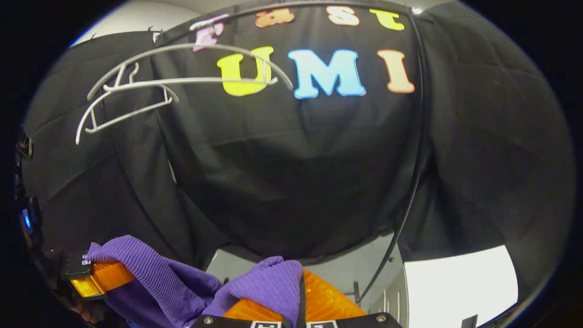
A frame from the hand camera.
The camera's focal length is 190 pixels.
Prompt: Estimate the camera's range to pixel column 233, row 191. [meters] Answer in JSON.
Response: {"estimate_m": 1.004}

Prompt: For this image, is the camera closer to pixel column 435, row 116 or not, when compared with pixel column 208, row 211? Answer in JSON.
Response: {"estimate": true}

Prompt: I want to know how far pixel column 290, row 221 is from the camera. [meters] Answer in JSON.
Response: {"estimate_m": 1.039}

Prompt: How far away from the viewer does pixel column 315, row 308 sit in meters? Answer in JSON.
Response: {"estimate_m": 0.073}

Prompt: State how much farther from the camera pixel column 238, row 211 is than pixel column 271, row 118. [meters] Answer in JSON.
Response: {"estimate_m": 0.143}

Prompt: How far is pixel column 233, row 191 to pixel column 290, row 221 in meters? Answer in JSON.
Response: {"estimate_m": 0.381}

